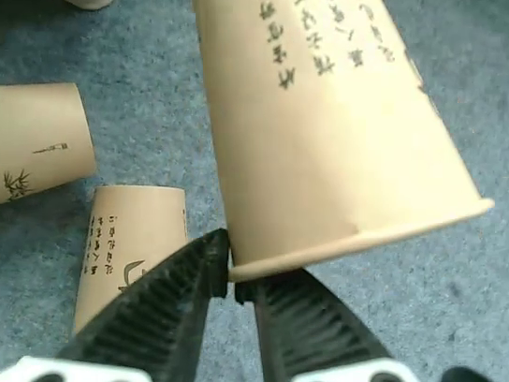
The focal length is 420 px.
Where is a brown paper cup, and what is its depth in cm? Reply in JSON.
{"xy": [20, 141], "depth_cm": 20.7}
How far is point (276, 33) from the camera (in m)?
0.108
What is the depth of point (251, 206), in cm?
10.7
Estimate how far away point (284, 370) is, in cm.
7.8
